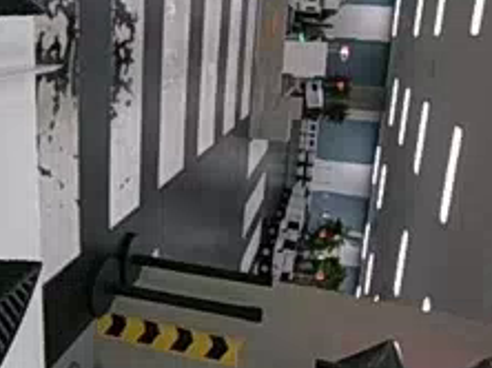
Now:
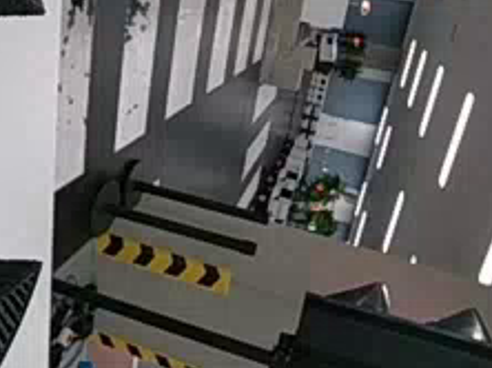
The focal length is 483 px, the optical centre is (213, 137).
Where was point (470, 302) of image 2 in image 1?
[488, 352]
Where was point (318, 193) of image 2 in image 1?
[321, 241]
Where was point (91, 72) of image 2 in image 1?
[80, 153]
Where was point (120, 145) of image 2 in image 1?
[115, 220]
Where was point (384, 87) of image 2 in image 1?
[374, 126]
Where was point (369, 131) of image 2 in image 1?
[365, 172]
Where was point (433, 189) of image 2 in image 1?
[435, 226]
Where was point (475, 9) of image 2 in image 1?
[449, 46]
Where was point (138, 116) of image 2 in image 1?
[131, 189]
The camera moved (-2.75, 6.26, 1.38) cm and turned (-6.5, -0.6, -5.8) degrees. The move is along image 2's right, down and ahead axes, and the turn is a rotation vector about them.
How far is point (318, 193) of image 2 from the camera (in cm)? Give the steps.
Match in image 1: (321, 241)
Lens distortion: small
With the camera's turn undone = (321, 241) rotated by (6.5, 0.6, 5.8) degrees = (316, 195)
Shift in x = 316 - 318 = -2 px, too small to triangulate
Depth by eye ~ 1088.2 cm
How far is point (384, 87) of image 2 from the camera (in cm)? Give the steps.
Match in image 1: (374, 126)
Lens distortion: small
With the camera's turn undone = (374, 126) rotated by (6.5, 0.6, 5.8) degrees = (384, 88)
Shift in y = 88 - 87 = 1 px, too small to triangulate
Depth by eye ~ 1400.9 cm
